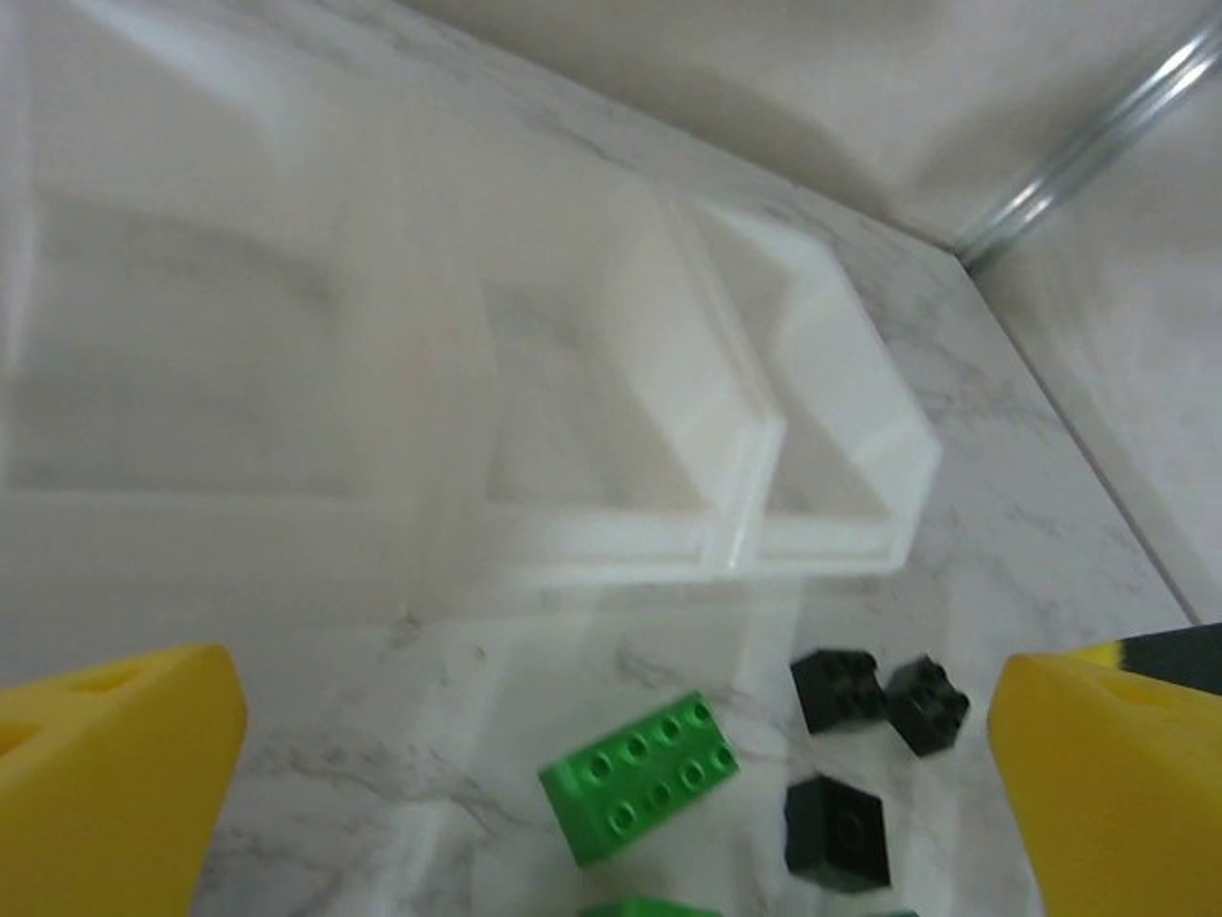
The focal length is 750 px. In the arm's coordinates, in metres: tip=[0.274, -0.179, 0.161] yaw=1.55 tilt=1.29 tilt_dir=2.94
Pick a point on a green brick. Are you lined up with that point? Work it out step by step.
Green brick: pixel (640, 774)
Going straight down, the gripper lands at: (313, 893)
Offset right in the image ≈ 0.087 m
Offset up in the image ≈ 0.040 m
Image right, in the arm's axes = (cos(yaw), sin(yaw)) = (cos(1.55), sin(1.55)) = (0.021, 1.000)
Image up, in the arm's axes = (-sin(yaw), cos(yaw)) = (-1.000, 0.021)
Move = offset right × image right + offset up × image up = 0.087 × (0.021, 1.000) + 0.040 × (-1.000, 0.021) = (-0.038, 0.088) m
Goal = tip + move = (0.274, -0.179) + (-0.038, 0.088) = (0.236, -0.091) m
Distance to move = √((-0.038)² + 0.088²) = 0.096 m
Lined up (within 0.02 m)? 0.096 ≥ 0.02, so no
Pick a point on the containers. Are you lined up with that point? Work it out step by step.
Containers: pixel (736, 480)
Going straight down, the gripper lands at: (313, 893)
Offset right in the image ≈ 0.106 m
Offset up in the image ≈ 0.142 m
Image right, in the arm's axes = (cos(yaw), sin(yaw)) = (cos(1.55), sin(1.55)) = (0.021, 1.000)
Image up, in the arm's axes = (-sin(yaw), cos(yaw)) = (-1.000, 0.021)
Move = offset right × image right + offset up × image up = 0.106 × (0.021, 1.000) + 0.142 × (-1.000, 0.021) = (-0.140, 0.109) m
Goal = tip + move = (0.274, -0.179) + (-0.140, 0.109) = (0.134, -0.070) m
Distance to move = √((-0.140)² + 0.109²) = 0.177 m
Lined up (within 0.02 m)? 0.177 ≥ 0.02, so no
